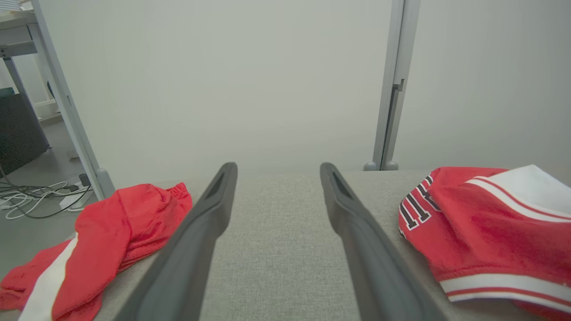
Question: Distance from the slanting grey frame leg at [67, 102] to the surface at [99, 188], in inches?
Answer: 15.5 in

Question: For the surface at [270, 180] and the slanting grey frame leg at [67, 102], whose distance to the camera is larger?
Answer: The slanting grey frame leg at [67, 102]

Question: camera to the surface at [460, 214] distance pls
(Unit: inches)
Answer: 8.2 in

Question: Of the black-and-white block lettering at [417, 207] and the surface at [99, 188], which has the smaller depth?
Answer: The black-and-white block lettering at [417, 207]

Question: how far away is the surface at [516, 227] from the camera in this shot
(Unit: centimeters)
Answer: 17.4 cm

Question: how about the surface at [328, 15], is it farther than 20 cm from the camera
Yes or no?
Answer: Yes

